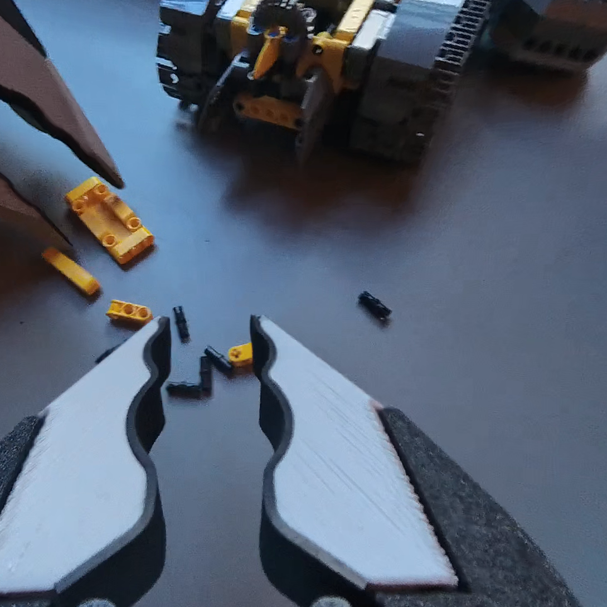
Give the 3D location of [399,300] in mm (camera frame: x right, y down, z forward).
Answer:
(42, 0, 231)

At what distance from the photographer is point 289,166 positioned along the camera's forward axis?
268 mm

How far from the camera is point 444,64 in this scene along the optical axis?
23.4cm

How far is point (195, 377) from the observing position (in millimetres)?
204

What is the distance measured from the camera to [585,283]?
0.795 feet

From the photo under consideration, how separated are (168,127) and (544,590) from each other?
0.28 metres

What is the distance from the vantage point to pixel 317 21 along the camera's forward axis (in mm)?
249

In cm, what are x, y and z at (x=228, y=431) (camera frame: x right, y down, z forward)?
(-3.5, 5.8, 19.3)

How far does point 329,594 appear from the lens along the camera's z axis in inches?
2.50

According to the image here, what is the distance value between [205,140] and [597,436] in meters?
0.24

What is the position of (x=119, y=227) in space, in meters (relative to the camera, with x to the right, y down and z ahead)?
(-0.102, -0.041, 0.238)

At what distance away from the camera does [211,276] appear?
23.1 centimetres

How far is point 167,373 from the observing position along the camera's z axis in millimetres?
123

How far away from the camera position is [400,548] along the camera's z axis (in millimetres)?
68
